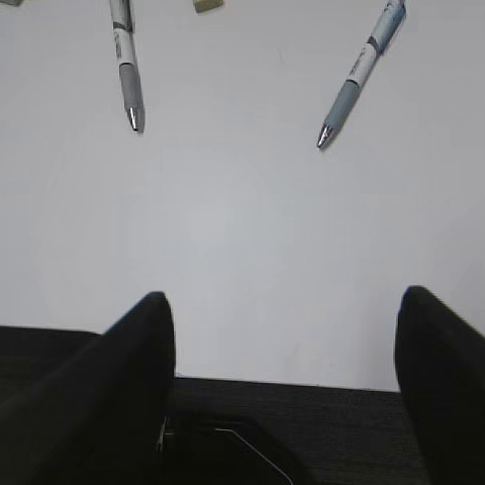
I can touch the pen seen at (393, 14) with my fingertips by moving 3.4 inches to the right, 2.4 inches up and 11.7 inches forward.
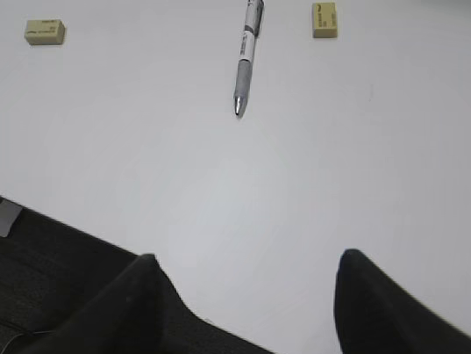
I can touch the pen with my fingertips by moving 0.4 inches to the right, 2.4 inches up and 13.5 inches forward.
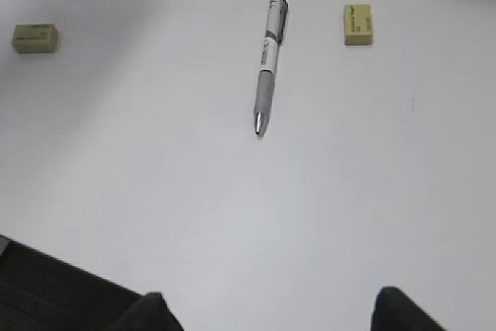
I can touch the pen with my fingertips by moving 0.4 inches to the right, 1.9 inches up and 13.4 inches forward.
